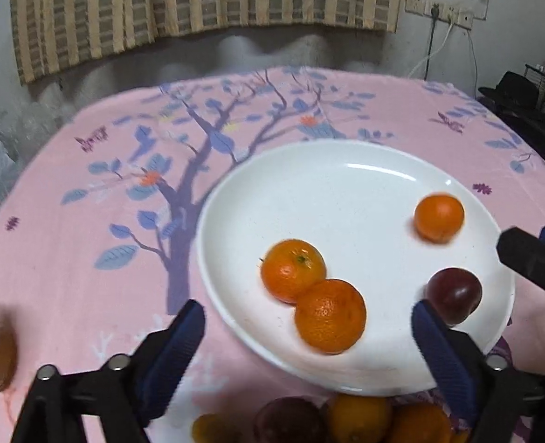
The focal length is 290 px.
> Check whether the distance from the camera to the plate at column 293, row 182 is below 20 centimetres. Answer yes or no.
No
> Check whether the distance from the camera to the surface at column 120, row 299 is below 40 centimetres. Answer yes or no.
Yes
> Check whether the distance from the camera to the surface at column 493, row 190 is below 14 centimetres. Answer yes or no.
No
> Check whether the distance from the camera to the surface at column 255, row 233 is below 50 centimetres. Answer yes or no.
Yes
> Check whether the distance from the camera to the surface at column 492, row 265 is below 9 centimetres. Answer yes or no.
No
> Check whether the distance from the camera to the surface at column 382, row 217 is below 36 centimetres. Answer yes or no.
Yes
